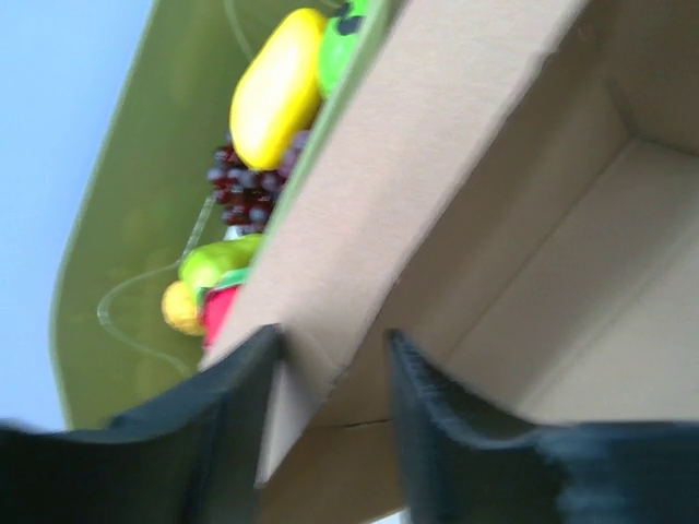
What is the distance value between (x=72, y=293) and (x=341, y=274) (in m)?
0.37

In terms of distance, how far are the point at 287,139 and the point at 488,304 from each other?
0.18 m

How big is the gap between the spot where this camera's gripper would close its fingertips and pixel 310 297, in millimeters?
18

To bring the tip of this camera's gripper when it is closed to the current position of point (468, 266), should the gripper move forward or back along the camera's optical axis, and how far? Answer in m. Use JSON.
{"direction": "forward", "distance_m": 0.097}

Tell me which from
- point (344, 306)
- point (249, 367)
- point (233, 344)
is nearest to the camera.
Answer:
point (249, 367)

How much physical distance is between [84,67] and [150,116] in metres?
0.06

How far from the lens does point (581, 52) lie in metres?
0.19

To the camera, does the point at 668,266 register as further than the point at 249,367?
Yes

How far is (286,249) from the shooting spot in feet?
0.50

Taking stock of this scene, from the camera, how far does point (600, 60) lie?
0.649ft

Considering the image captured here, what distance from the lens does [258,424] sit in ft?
0.34

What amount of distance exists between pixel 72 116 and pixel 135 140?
0.178ft

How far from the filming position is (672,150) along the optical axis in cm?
23.2

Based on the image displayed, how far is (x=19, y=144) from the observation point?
351mm

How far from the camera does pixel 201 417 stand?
0.07m

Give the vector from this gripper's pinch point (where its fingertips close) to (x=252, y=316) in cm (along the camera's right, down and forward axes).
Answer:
(-3.1, -0.5, 1.2)

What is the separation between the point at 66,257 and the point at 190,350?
14.4 cm

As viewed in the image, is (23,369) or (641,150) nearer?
(641,150)

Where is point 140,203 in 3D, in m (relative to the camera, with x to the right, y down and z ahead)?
(-0.205, -0.059, 0.401)

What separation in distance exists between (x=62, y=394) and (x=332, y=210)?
1.026 feet

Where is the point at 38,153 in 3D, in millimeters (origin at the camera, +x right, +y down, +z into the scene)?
(-274, -97, 363)

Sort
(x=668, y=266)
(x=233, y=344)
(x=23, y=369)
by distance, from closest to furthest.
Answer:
(x=233, y=344) < (x=668, y=266) < (x=23, y=369)

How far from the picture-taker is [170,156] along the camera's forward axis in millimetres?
397

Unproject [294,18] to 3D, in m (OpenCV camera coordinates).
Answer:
(-0.043, -0.172, 0.294)

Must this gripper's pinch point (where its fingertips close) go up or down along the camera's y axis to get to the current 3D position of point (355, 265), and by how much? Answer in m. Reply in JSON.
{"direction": "up", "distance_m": 0.024}

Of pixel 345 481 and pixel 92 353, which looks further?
pixel 92 353

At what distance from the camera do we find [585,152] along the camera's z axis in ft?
0.78
